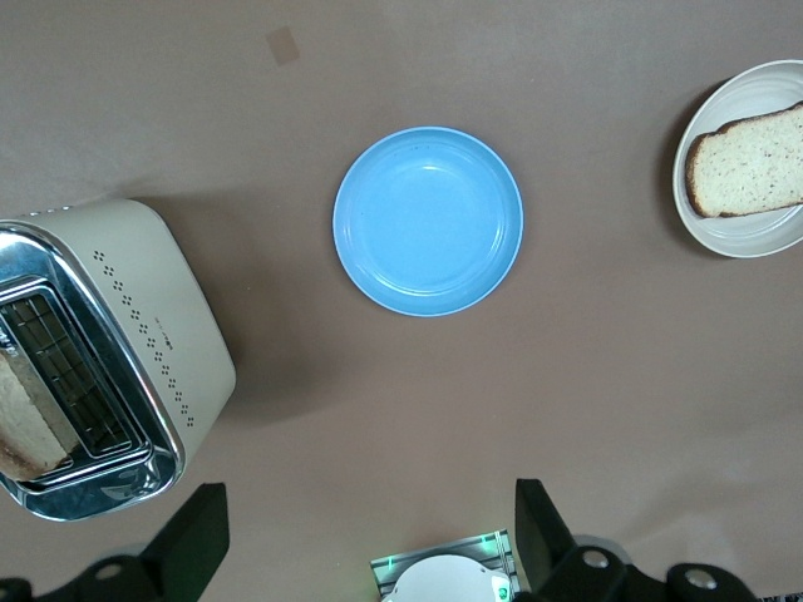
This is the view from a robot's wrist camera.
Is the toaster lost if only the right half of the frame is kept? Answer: yes
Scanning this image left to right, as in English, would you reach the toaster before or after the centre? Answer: before
